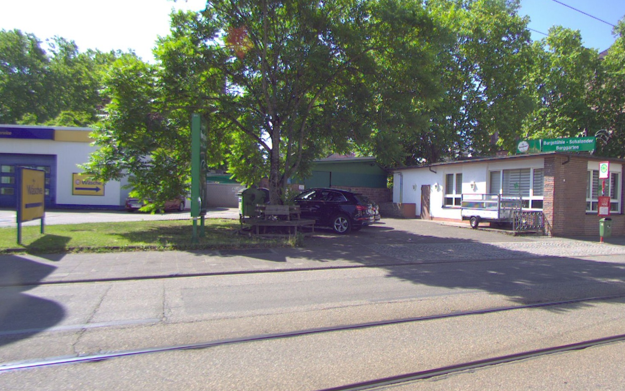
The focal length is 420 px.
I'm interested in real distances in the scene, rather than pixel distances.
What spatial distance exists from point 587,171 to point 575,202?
1.80 m

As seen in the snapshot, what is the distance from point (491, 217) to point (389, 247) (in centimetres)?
1081

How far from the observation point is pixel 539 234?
50.5 ft

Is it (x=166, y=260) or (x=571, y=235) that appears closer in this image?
(x=166, y=260)

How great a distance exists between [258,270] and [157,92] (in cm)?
808

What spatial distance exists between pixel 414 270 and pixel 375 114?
24.0 feet

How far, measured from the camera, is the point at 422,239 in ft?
42.9

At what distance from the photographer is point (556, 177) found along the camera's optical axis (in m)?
16.8

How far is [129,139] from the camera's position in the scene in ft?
39.7

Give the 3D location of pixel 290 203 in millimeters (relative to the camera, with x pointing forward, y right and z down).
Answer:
(14107, -702, 267)

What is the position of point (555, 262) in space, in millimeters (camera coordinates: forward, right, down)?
(9317, 5727, 1511)

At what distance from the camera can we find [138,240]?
10501 mm

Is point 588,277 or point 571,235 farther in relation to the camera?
point 571,235

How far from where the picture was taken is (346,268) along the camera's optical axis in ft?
27.4

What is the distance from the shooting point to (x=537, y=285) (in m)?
6.85

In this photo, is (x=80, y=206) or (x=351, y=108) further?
(x=80, y=206)

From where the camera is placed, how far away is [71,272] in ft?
25.0

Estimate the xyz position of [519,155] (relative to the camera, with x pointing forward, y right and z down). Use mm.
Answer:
(18407, 9552, -1791)

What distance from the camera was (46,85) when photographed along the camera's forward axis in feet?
154

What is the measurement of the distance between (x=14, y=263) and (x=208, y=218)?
8.64 m

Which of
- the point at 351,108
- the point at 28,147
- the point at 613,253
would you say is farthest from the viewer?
the point at 28,147

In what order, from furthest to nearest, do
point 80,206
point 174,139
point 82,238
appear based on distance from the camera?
point 80,206
point 174,139
point 82,238

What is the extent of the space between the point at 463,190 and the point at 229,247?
1522cm
